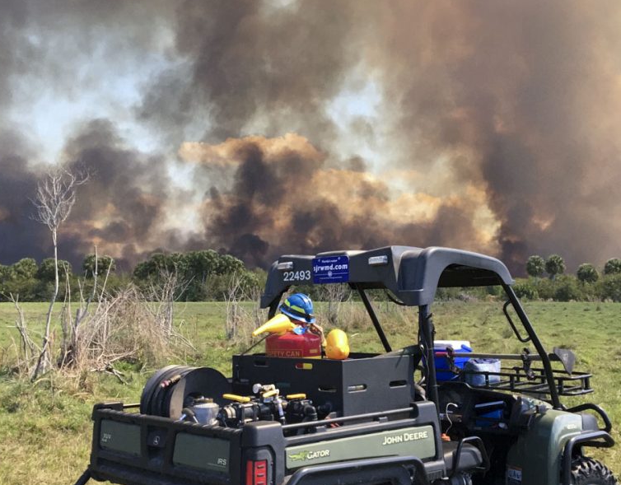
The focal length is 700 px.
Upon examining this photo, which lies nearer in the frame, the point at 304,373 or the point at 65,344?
the point at 304,373

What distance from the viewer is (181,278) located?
19620 millimetres

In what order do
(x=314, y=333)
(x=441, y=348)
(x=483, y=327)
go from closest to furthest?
(x=314, y=333) → (x=441, y=348) → (x=483, y=327)

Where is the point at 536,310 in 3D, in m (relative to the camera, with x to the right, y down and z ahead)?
(14.09, 4.23, 44.00)

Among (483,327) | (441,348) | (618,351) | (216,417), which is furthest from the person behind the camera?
(483,327)

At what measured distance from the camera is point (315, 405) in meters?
4.43

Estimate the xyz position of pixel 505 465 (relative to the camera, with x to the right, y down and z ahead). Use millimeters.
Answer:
(1550, 1778, 5567)

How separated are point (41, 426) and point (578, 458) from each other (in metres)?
6.92

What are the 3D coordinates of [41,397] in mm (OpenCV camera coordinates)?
(-4167, 2400, 10677)

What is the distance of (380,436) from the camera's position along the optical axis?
13.4 ft

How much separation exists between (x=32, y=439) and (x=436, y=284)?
6.42 m

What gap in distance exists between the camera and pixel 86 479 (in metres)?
4.75

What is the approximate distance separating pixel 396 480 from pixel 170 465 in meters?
1.34

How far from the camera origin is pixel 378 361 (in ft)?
14.5

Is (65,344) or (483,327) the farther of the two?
(483,327)

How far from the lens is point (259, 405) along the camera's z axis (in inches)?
170

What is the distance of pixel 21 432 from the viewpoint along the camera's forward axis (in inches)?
353

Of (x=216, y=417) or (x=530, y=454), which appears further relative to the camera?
(x=530, y=454)

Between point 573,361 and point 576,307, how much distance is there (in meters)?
43.8

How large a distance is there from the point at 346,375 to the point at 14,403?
25.5 ft

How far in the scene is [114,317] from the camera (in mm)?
14623

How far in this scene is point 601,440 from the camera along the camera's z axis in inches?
229

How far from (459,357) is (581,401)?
618cm
